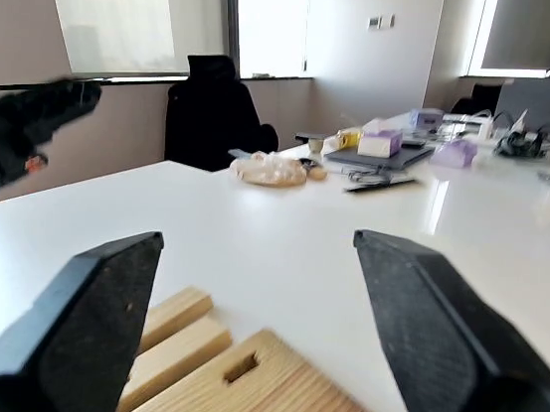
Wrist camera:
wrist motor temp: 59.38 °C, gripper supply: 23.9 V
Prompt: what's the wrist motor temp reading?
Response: The wrist motor temp reads 59.38 °C.

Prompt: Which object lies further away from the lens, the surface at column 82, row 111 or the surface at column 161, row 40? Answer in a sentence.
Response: Of the surface at column 82, row 111 and the surface at column 161, row 40, the one farther from the camera is the surface at column 161, row 40.

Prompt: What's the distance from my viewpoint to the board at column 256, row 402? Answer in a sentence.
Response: The board at column 256, row 402 sits 229 millimeters from the camera.

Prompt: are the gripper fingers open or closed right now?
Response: The gripper fingers are open, with a wide gap between them.

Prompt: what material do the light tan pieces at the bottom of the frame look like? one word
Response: Wood

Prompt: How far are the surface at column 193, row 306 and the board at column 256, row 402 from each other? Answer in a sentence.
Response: The vector from the surface at column 193, row 306 to the board at column 256, row 402 has a length of 134 millimeters.

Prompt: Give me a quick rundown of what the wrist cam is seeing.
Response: Two dark gripper fingers frame the view over a glossy white table, with pale wooden pieces at the bottom between them. Further back the table holds assorted clutter, including a plastic bag and a dark flat item with a box on it. Behind that are a black office chair, a light wall and bright windows.

